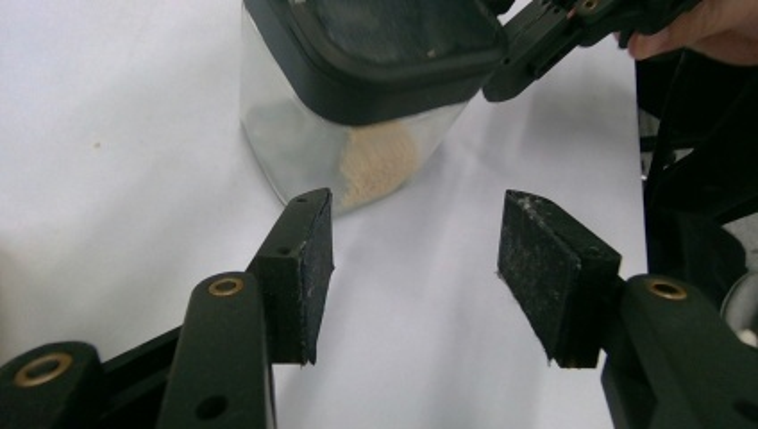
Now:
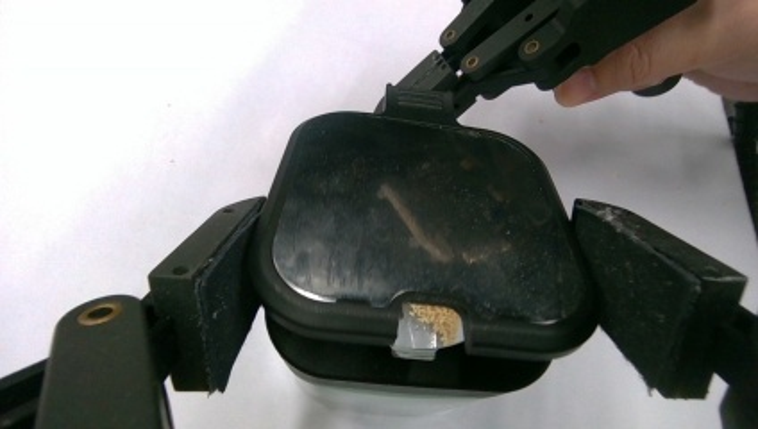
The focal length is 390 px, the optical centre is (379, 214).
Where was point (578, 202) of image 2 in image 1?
on the gripper
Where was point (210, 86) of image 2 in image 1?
out of view
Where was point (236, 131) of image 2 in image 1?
out of view
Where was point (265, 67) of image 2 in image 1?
out of view
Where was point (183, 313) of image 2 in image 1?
on the gripper
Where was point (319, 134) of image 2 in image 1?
out of view
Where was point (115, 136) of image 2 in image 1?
out of view
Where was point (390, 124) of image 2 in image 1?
out of view
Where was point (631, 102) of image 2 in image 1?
hidden
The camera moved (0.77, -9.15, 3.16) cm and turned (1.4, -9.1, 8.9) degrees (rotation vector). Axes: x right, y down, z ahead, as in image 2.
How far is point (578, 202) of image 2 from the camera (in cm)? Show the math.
Same point in image 1: it moves with the camera, so can't triangulate
Estimated depth ≈ 9.4 cm
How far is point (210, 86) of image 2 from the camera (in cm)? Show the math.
Same point in image 1: out of view, so can't triangulate
Estimated depth ≈ 23.9 cm
